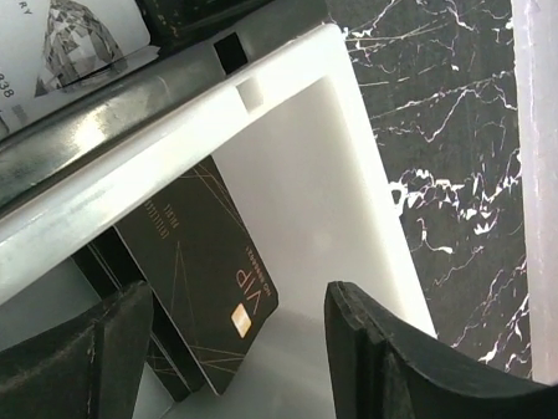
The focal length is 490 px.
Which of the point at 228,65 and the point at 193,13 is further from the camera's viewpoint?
the point at 193,13

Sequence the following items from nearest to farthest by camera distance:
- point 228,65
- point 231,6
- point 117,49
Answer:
1. point 228,65
2. point 231,6
3. point 117,49

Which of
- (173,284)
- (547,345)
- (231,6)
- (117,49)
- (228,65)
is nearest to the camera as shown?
(228,65)

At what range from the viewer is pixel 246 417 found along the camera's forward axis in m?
0.169

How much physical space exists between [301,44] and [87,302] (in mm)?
111

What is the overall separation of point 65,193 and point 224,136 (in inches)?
1.39

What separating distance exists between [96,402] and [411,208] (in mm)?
236

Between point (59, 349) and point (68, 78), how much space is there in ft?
0.291

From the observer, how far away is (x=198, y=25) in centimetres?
14.2

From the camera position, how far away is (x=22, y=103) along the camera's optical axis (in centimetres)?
13.4

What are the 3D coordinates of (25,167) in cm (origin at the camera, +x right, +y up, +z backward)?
(-4.2, 0.7, -7.9)

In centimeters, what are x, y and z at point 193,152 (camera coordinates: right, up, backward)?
(-1.7, 1.2, -9.9)

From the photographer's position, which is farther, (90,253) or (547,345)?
(547,345)

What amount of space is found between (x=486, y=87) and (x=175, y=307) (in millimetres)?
278

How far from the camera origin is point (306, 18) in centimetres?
11.9

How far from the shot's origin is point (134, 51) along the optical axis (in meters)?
0.156

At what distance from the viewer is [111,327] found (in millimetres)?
103

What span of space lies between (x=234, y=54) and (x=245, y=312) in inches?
4.74

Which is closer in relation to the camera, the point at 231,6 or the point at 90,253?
the point at 231,6

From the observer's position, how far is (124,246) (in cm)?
16.6

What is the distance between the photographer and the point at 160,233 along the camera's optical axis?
17.4cm

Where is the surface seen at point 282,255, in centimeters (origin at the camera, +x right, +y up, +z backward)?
(0.1, -1.8, -18.8)

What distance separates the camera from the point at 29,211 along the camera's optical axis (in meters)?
0.079
